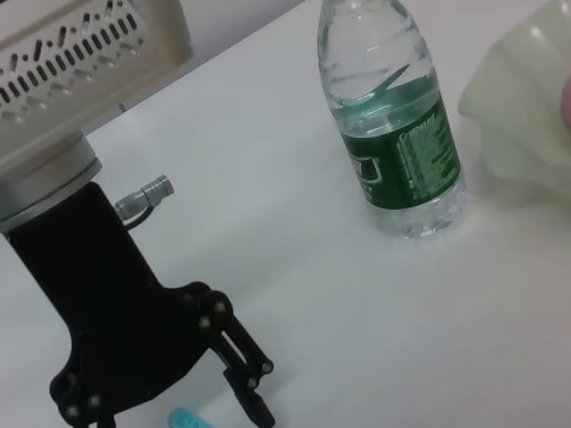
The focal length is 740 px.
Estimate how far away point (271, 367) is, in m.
0.377
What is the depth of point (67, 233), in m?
0.285
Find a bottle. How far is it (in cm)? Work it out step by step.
Pixel: (377, 74)
Endpoints: (336, 120), (439, 90)
Span in pixels = √((439 - 336)² + (120 - 90)²) = 107 px
Real span ≈ 5.7 cm
Distance from the camera = focal length · real span / span in pixels = 740 · 5.7 / 107 = 39.4 cm
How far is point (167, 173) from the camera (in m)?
0.656
